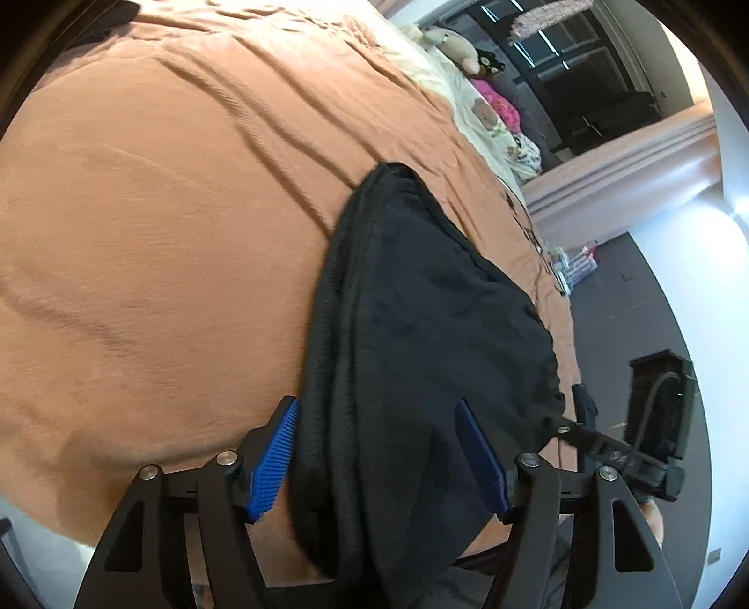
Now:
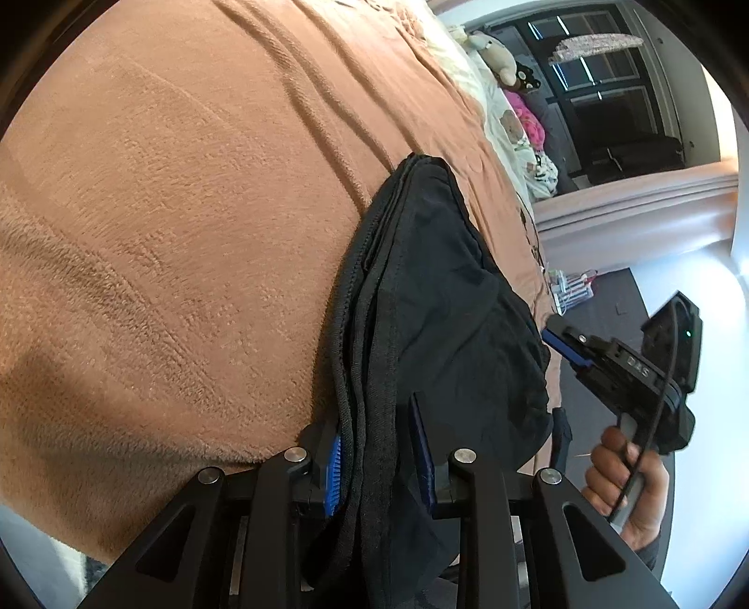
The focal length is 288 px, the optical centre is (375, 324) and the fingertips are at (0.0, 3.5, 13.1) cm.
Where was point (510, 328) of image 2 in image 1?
[509, 321]
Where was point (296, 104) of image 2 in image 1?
[251, 146]
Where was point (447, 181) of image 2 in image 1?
[416, 190]
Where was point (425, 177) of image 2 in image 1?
[390, 194]
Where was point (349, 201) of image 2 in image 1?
[314, 226]
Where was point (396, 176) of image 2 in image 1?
[359, 193]
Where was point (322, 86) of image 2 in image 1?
[274, 123]
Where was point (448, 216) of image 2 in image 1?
[421, 225]
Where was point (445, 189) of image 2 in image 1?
[414, 199]
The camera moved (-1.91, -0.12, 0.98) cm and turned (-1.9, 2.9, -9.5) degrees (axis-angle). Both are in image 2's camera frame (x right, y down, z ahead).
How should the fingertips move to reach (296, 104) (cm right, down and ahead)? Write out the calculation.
In image 1: (251, 146)
Lens distortion: too large to triangulate
Depth ~ 11.9 cm
Right of the camera ~ -4.4 cm
Down from the camera ~ -12.1 cm
From the fingertips = (right, down, depth) - fingertips = (-4.4, -12.1, 11.9) - (0.0, 3.5, 13.1) = (-4.4, -15.6, -1.2) cm
Is that point where the fingertips would close? no
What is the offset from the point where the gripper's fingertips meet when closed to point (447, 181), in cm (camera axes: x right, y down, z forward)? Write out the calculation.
In image 1: (416, 190)
Lens distortion: large, but it mostly cancels out here
Without the rotation = (416, 190) rotated by (1.9, -2.9, 9.5) degrees = (424, 187)
Parallax in x = 424 - 447 = -23 px
Pixels from centre = 424 - 375 = 49 px
Depth = (focal length * move right - pixels from centre * move ahead) / parallax = (288 * (-1.91) - 49 * 0.98) / (-23) = (-550.08 - 48.02) / (-23) = -598.1 / (-23) = 26.0 cm
Right of the camera ~ 7.3 cm
Down from the camera ~ -14.5 cm
From the fingertips = (right, down, depth) - fingertips = (7.3, -14.5, 26.0) - (0.0, 3.5, 13.1) = (7.3, -18.0, 12.9) cm
Is that point where the fingertips would close? no
